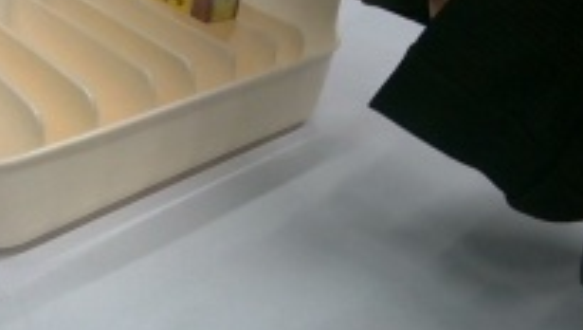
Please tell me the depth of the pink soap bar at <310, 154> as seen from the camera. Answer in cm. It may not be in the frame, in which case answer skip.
skip
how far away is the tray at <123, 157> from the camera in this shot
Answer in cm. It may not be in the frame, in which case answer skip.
Looks like 25.4 centimetres.
